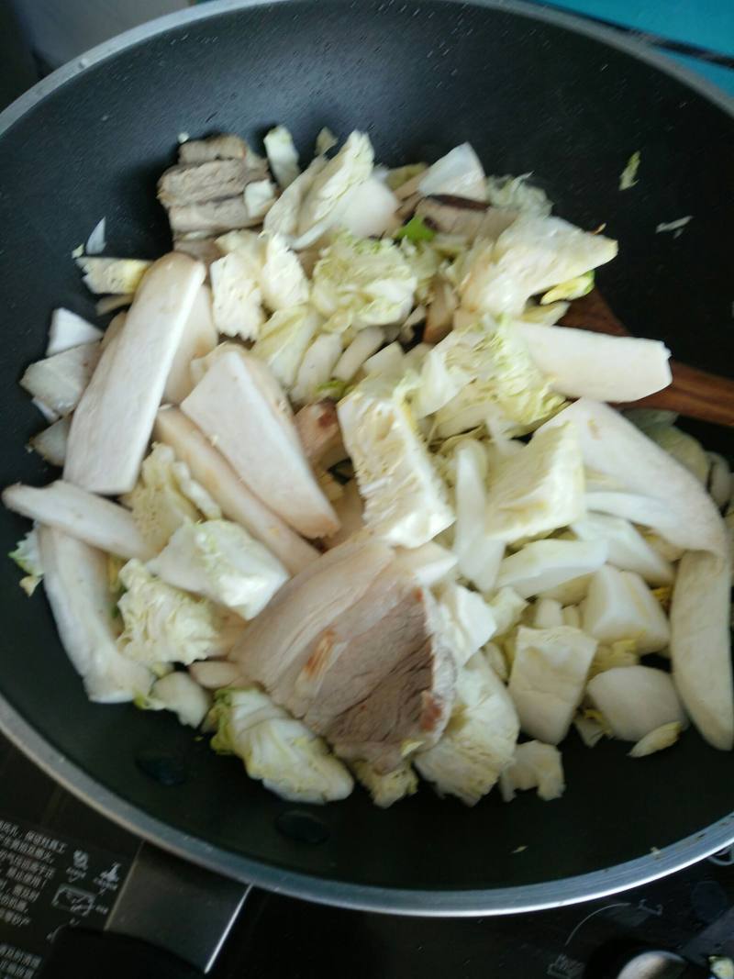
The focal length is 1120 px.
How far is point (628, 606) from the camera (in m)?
0.420
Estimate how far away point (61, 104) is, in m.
0.420
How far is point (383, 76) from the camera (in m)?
0.477
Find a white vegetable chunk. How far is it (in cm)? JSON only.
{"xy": [132, 381], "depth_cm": 42.5}
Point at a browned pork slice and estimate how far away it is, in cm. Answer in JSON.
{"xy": [355, 655], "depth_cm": 39.3}
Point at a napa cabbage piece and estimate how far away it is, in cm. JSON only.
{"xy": [392, 465], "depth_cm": 41.4}
